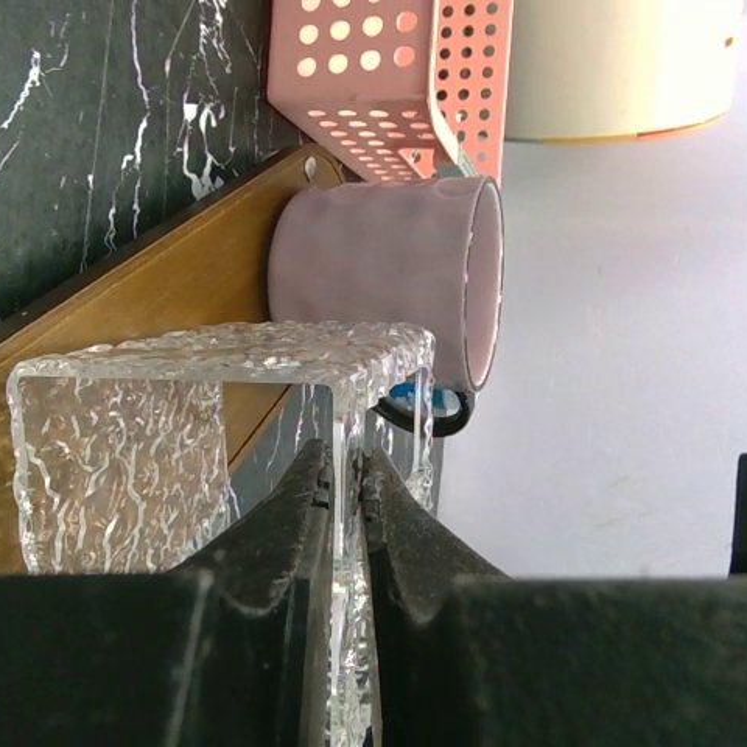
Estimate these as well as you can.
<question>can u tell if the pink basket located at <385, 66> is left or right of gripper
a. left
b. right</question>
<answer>b.</answer>
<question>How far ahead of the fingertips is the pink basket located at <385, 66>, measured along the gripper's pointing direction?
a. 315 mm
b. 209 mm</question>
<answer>b.</answer>
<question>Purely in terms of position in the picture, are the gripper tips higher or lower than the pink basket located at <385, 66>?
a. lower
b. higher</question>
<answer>a.</answer>
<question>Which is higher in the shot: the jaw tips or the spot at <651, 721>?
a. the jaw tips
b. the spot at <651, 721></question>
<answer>a.</answer>
